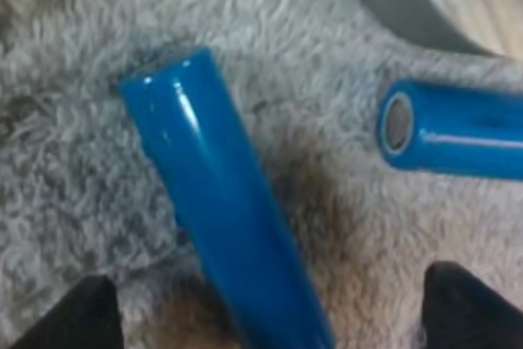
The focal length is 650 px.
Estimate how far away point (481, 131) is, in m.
0.124
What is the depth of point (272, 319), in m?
0.120
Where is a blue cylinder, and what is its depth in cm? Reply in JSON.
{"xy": [180, 107], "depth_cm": 11.0}
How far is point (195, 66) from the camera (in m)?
0.110
